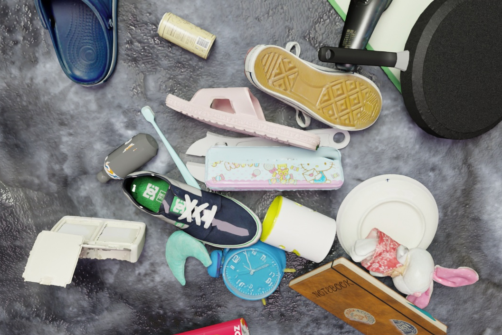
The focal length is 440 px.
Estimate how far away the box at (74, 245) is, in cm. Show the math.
Edge pixels: (31, 249), (139, 258)
Actual size across the line of sight ≈ 16.6 cm
Size in the image = √((139 - 31)² + (258 - 249)²) = 108 px
Distance from the camera = focal length · actual size / size in the image = 440 · 16.6 / 108 = 67.6 cm
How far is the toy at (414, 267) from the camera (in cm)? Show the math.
Edge pixels: (357, 240), (465, 285)
Actual size across the line of sight ≈ 19.4 cm
Size in the image = √((465 - 357)² + (285 - 240)²) = 117 px
Distance from the camera = focal length · actual size / size in the image = 440 · 19.4 / 117 = 73.0 cm
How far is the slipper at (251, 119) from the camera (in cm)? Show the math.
Edge pixels: (166, 100), (319, 138)
Actual size across the line of sight ≈ 23.9 cm
Size in the image = √((319 - 166)² + (138 - 100)²) = 158 px
Distance from the camera = focal length · actual size / size in the image = 440 · 23.9 / 158 = 66.6 cm
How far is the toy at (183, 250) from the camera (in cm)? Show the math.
Edge pixels: (177, 230), (206, 267)
Actual size across the line of sight ≈ 8.1 cm
Size in the image = √((206 - 177)² + (267 - 230)²) = 47 px
Distance from the camera = focal length · actual size / size in the image = 440 · 8.1 / 47 = 75.8 cm
